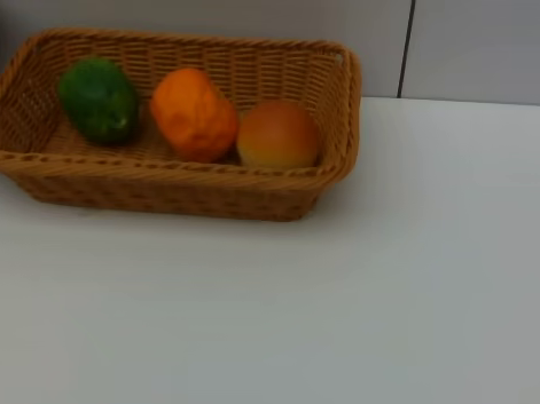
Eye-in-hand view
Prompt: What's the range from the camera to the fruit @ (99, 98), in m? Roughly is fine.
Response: 0.53 meters

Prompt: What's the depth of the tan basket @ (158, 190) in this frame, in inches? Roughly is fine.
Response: 19 inches

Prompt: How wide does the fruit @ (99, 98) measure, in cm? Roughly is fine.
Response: 6 centimeters

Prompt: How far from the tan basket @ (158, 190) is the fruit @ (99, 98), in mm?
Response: 106 millimeters

